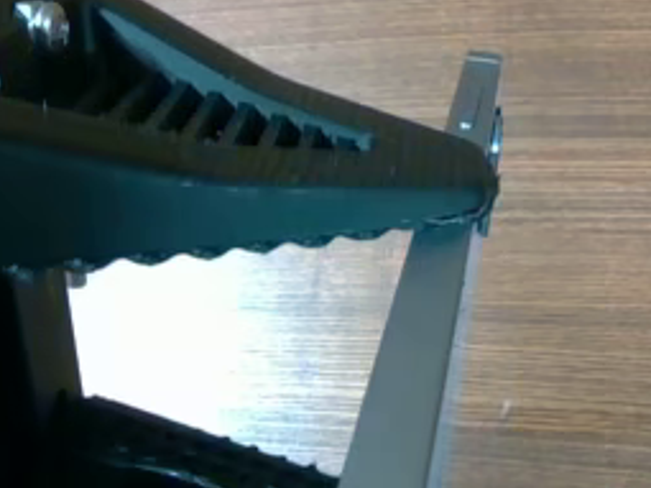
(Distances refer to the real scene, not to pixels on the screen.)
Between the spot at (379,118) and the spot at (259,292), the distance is 13.3 inches.
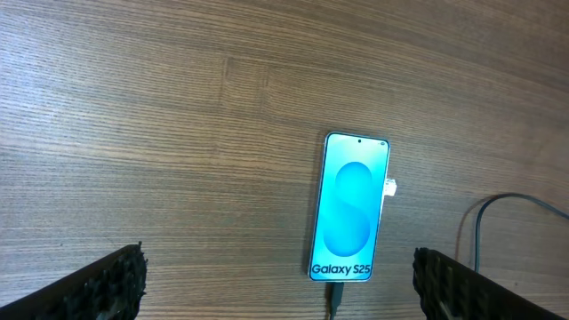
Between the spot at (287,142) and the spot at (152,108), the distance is 4.7 inches.
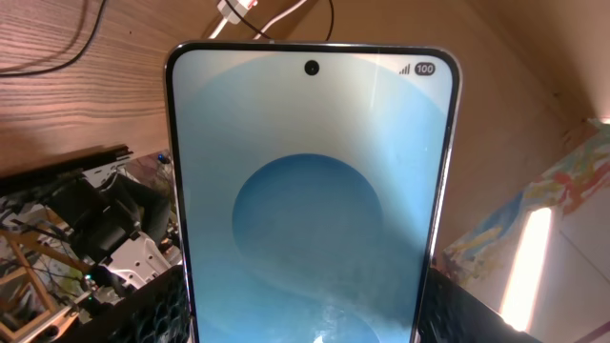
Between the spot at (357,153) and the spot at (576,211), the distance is 125.2 inches.
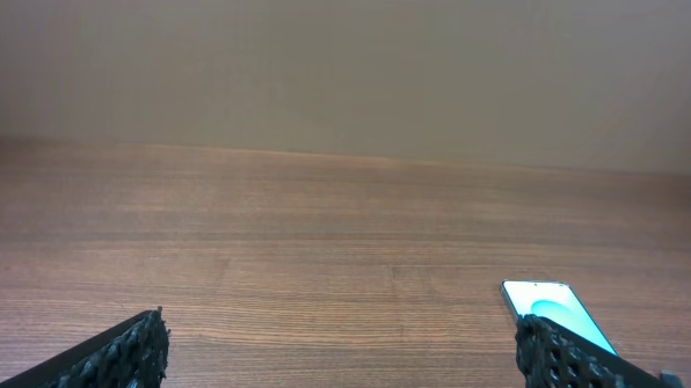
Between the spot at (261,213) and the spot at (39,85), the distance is 16.6 inches.
